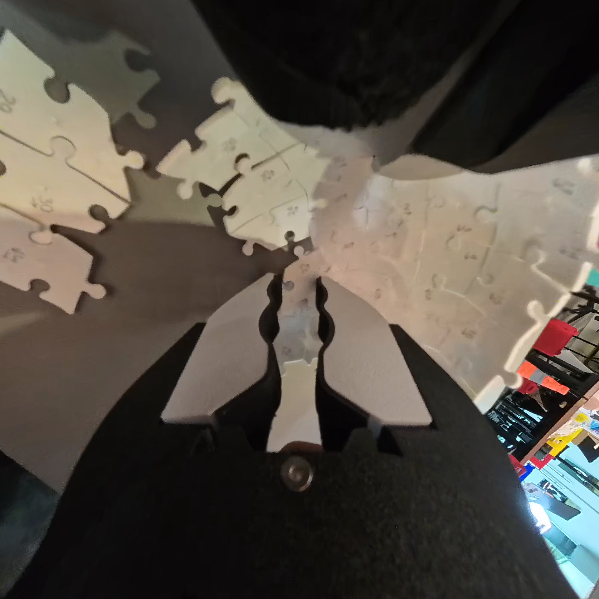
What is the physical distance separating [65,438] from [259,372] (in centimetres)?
12.9

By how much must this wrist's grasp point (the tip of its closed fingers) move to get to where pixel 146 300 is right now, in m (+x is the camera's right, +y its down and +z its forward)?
(-0.069, 0.011, -0.028)

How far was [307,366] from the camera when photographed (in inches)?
7.80

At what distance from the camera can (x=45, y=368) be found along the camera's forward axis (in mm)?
108

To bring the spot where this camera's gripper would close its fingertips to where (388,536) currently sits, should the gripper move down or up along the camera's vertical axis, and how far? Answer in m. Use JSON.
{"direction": "down", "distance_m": 0.050}

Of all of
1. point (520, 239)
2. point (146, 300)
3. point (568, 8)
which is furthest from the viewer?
point (146, 300)

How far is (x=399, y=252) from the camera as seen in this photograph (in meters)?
0.121

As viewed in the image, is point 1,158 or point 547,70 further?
point 1,158

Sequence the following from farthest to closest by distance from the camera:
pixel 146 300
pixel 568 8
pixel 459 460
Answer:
pixel 146 300, pixel 459 460, pixel 568 8

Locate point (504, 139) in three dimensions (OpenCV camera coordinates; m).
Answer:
(0.029, -0.023, 0.036)

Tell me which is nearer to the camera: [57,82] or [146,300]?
[57,82]

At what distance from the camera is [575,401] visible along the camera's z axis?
75.93 inches

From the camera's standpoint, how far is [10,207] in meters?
0.079

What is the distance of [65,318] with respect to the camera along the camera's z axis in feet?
0.336

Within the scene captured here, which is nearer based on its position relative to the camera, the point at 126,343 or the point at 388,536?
the point at 388,536

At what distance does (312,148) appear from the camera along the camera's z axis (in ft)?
0.311

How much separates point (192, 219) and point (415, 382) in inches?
4.12

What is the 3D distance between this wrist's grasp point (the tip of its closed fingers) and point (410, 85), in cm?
11.5

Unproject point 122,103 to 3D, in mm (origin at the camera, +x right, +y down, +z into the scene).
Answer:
(-58, -64, 82)

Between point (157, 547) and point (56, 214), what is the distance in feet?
0.333

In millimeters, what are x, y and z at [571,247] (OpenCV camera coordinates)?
(75, -14, 69)

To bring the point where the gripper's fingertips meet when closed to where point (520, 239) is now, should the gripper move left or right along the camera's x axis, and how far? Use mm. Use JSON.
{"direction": "right", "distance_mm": 72}

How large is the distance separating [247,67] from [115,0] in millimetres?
79

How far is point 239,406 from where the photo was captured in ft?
0.215

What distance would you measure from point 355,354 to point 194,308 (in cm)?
8.7

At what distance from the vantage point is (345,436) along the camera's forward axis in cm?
7.2

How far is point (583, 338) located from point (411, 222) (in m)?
5.893
